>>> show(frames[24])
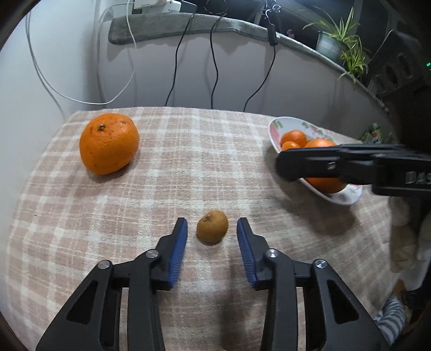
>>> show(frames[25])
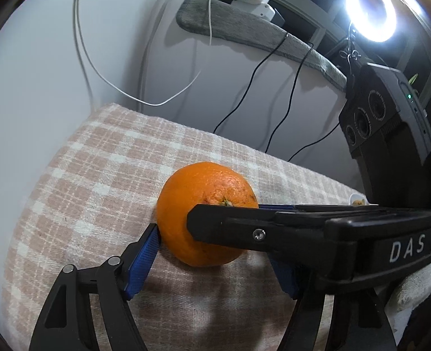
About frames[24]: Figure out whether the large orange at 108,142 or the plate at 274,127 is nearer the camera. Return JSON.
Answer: {"result": "large orange"}
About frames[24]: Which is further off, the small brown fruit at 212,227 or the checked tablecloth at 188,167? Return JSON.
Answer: {"result": "checked tablecloth"}
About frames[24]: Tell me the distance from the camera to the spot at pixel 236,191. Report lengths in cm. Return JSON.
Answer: {"result_cm": 17.8}
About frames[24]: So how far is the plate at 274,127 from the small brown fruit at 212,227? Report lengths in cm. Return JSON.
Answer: {"result_cm": 18.1}
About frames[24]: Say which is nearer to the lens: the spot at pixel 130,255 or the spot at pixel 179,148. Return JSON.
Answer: {"result": "spot at pixel 130,255"}
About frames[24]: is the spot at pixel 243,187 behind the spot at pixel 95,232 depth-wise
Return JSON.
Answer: {"result": true}
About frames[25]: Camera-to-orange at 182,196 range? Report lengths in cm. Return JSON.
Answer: {"result_cm": 9.8}
